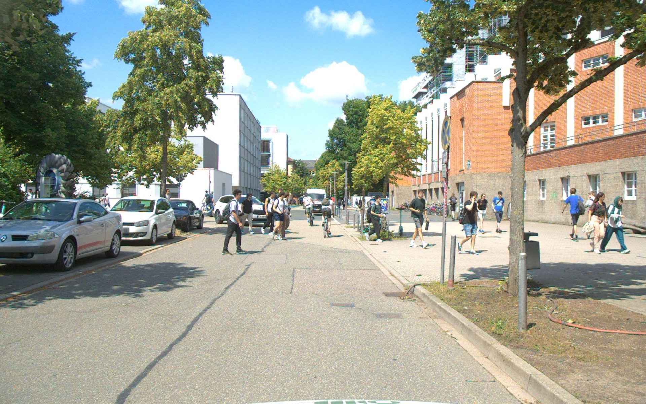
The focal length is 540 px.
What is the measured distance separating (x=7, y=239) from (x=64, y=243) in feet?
3.12

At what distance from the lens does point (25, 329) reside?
6464 millimetres

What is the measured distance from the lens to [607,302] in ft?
25.0

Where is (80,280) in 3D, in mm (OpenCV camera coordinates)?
(-4651, 1470, 10197)

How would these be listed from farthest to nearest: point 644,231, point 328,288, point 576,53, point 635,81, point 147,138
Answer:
point 635,81 > point 644,231 > point 147,138 > point 328,288 > point 576,53

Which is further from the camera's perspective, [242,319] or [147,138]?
[147,138]

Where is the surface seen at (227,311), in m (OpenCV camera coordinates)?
(-1.42, 1.51, 7.68)

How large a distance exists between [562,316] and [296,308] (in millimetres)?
3573

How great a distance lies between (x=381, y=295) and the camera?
373 inches

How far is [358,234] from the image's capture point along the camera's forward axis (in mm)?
24595

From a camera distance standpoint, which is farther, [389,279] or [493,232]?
[493,232]

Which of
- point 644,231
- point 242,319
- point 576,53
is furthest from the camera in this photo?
point 644,231

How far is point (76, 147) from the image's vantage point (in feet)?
93.4

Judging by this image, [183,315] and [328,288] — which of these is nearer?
[183,315]

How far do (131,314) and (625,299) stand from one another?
23.2ft

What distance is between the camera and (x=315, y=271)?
1240 cm

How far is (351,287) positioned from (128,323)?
14.9 ft

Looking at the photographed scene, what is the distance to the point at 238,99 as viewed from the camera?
261ft

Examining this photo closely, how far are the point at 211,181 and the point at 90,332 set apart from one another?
55.1 meters

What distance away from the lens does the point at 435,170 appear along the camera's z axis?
2261 inches

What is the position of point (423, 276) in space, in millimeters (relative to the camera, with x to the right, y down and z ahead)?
(2011, 1562, 11467)

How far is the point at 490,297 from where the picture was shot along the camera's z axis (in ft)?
26.6

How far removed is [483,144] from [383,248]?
843 inches
